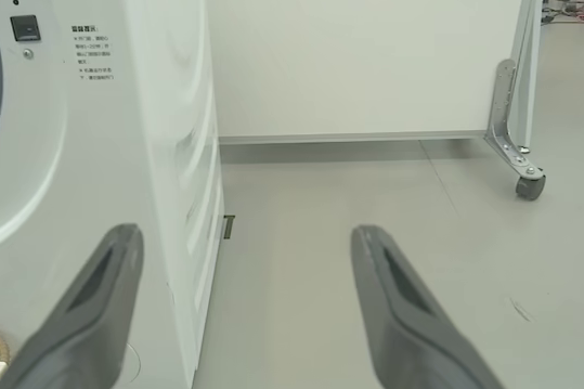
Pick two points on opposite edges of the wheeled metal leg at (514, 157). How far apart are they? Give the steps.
Actual size: about 24.8 cm
Edge pixels: (495, 83), (526, 200)
Apparent size = sqrt((526 - 495)^2 + (200 - 83)^2) = 121 px
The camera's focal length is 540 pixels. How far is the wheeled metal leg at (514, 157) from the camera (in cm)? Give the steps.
Depth = focal length * actual size / apparent size = 540 * 24.8 / 121 = 110.7 cm
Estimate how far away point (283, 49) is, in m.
1.060
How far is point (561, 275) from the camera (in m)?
0.828
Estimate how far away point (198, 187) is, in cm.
74.0
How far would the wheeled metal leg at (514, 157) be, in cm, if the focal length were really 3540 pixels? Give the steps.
Depth = focal length * actual size / apparent size = 3540 * 24.8 / 121 = 725.6 cm
